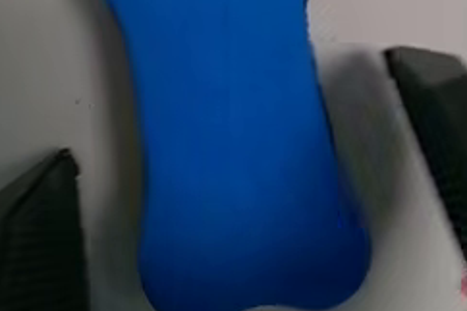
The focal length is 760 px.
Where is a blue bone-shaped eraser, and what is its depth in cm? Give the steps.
Pixel: (226, 113)
Edge pixels: (139, 122), (322, 90)
Span in pixels = sqrt((322 - 139)**2 + (122 - 90)**2) = 186 px
Real span ~ 3.1 cm
Depth = focal length * real span / span in pixels = 760 * 3.1 / 186 = 12.7 cm
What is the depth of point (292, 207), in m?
0.124
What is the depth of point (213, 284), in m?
0.124
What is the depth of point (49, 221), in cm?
11.8
